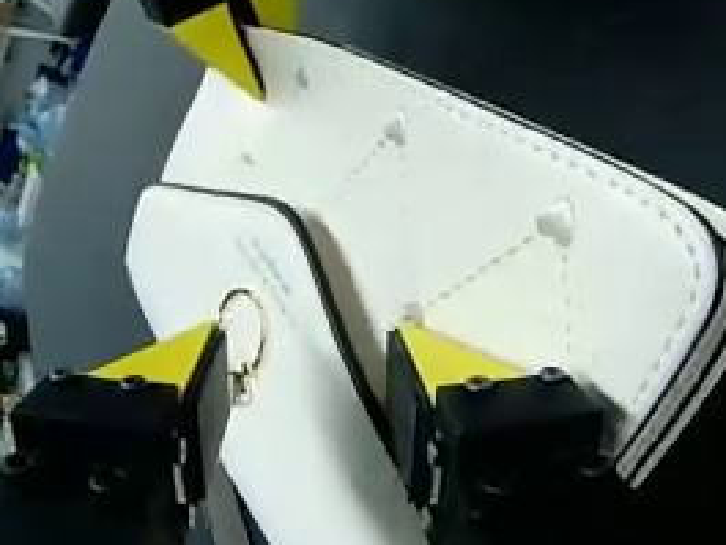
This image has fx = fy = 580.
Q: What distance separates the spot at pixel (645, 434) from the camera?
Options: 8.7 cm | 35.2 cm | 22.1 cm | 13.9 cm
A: 8.7 cm
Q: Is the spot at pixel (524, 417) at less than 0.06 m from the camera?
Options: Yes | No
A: No
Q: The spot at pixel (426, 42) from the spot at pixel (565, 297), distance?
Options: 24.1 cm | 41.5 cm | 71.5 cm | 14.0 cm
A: 14.0 cm
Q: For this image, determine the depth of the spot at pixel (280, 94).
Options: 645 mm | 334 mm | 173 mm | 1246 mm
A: 173 mm
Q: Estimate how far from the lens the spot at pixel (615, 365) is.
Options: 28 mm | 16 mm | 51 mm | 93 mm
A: 93 mm
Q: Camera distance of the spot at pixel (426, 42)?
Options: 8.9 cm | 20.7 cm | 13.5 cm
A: 20.7 cm
